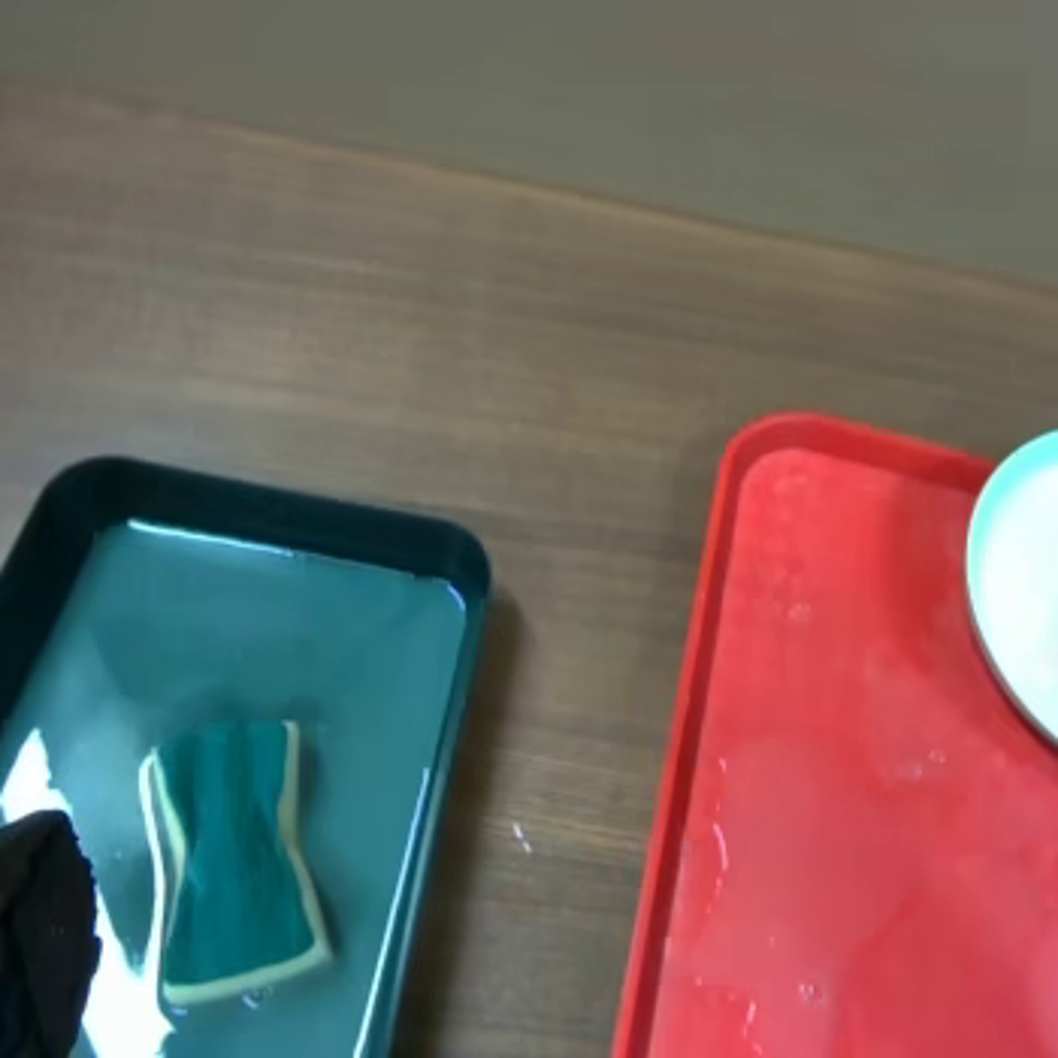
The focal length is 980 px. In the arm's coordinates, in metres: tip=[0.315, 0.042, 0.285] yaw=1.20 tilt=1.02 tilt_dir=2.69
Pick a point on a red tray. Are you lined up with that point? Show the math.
Red tray: at (866, 820)
Where the gripper would land if lowered straight down: (474, 1057)
Gap right in the image ≈ 0.156 m
Gap up in the image ≈ 0.088 m
Image right, in the arm's axes = (cos(yaw), sin(yaw)) = (cos(1.20), sin(1.20)) = (0.362, 0.932)
Image up, in the arm's axes = (-sin(yaw), cos(yaw)) = (-0.932, 0.362)
Move = gap right · image right + gap up · image up = 0.156 · (0.362, 0.932) + 0.088 · (-0.932, 0.362) = (-0.026, 0.177) m
Target = tip + move = (0.315, 0.042) + (-0.026, 0.177) = (0.289, 0.219) m
Distance to move = √((-0.026)² + 0.177²) = 0.179 m
Lined up (within 0.02 m)? 0.179 ≥ 0.02, so no
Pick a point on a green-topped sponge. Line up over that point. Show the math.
Green-topped sponge: at (222, 775)
Where the gripper would land if lowered straight down: (474, 1057)
Gap right in the image ≈ -0.098 m
Gap up in the image ≈ 0.087 m
Image right, in the arm's axes = (cos(yaw), sin(yaw)) = (cos(1.20), sin(1.20)) = (0.362, 0.932)
Image up, in the arm's axes = (-sin(yaw), cos(yaw)) = (-0.932, 0.362)
Move = gap right · image right + gap up · image up = -0.098 · (0.362, 0.932) + 0.087 · (-0.932, 0.362) = (-0.117, -0.060) m
Target = tip + move = (0.315, 0.042) + (-0.117, -0.060) = (0.198, -0.018) m
Distance to move = √((-0.117)² + (-0.060)²) = 0.131 m
Lined up already (within 0.02 m)? 0.131 ≥ 0.02, so no
